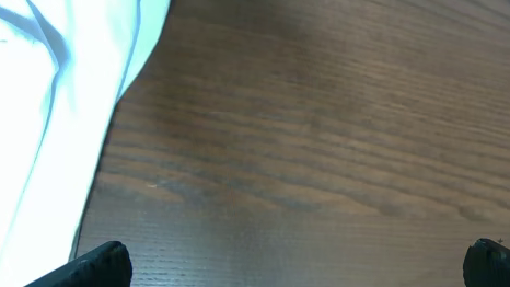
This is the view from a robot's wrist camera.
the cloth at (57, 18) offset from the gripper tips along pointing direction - 0.16 m
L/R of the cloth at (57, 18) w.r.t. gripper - left
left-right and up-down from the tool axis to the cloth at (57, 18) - 0.15 m to the left, then 0.04 m up
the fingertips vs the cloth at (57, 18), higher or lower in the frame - lower
